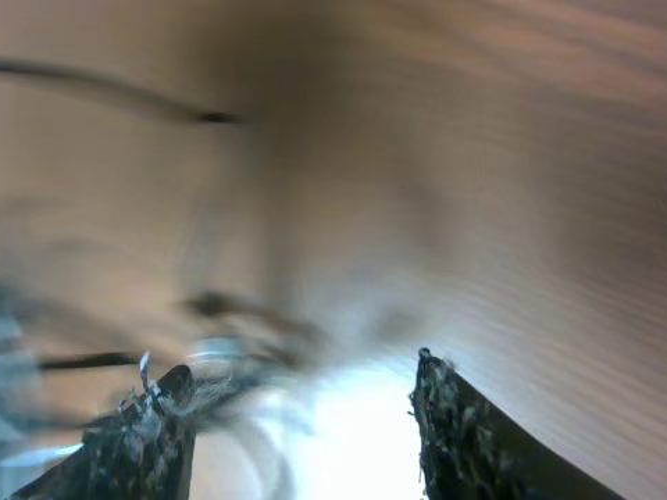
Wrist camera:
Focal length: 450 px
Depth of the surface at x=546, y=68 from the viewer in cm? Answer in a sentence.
The range from the camera to the surface at x=546, y=68 is 19.5 centimetres.
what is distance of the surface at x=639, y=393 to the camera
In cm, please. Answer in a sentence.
The distance from the camera to the surface at x=639, y=393 is 17.1 centimetres.
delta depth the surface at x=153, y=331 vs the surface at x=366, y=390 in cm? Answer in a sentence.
Relative to the camera, the surface at x=153, y=331 is deeper than the surface at x=366, y=390 by 7.3 centimetres.
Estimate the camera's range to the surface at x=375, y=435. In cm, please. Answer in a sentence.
The camera is separated from the surface at x=375, y=435 by 21.4 centimetres.
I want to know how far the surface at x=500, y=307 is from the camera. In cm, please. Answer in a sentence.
The distance between the lens and the surface at x=500, y=307 is 19.4 centimetres.
